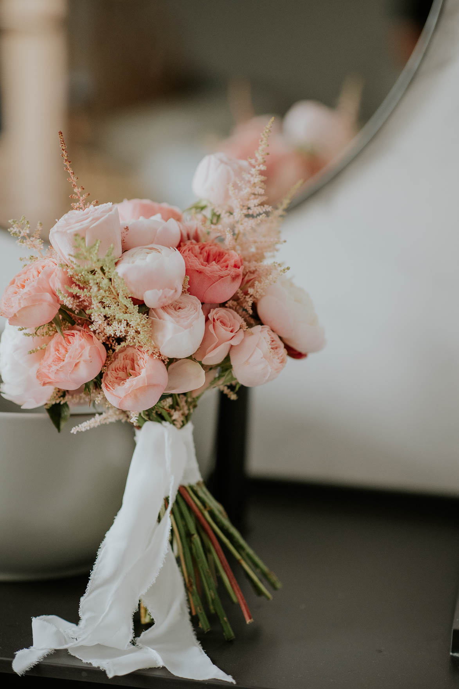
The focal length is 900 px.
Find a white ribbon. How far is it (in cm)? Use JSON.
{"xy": [136, 576], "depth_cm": 84.7}
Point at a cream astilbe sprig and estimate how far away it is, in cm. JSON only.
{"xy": [108, 300], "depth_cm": 76.6}
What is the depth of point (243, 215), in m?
0.85
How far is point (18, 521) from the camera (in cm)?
89.4
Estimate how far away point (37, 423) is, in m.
0.89
